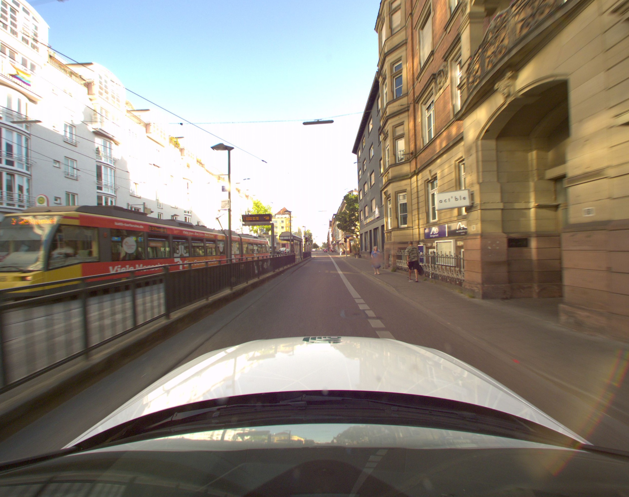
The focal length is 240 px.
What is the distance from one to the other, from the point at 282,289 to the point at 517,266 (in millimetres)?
7683

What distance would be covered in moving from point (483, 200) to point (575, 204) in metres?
2.55

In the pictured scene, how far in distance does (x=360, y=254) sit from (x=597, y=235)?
29.8 metres

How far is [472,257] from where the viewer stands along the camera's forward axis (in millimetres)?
7056

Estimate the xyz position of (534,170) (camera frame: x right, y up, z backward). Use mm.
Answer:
(6208, 2175, -6775)

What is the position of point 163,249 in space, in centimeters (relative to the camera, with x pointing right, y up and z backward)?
(-780, -10, -1182)

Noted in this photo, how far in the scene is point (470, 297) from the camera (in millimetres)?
6794

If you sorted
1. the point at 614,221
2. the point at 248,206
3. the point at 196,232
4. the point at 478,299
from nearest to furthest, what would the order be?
the point at 614,221
the point at 478,299
the point at 196,232
the point at 248,206

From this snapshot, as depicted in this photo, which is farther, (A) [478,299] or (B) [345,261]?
(B) [345,261]

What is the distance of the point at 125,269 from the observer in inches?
373

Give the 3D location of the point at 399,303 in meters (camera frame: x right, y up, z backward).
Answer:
(2.29, -1.59, -6.69)

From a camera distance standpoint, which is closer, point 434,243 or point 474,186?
point 474,186

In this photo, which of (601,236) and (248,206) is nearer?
(601,236)

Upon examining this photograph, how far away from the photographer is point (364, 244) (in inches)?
1165

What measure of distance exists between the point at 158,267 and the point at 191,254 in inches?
119

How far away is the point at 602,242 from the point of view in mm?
3798

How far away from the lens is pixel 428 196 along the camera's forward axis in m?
12.1

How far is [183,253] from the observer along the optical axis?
44.1 feet

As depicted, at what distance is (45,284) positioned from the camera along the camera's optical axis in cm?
713

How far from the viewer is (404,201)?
1421 centimetres

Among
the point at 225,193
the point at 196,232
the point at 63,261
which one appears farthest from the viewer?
the point at 196,232

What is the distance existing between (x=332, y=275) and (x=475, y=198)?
27.9 feet

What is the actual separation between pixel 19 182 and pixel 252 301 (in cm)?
2050
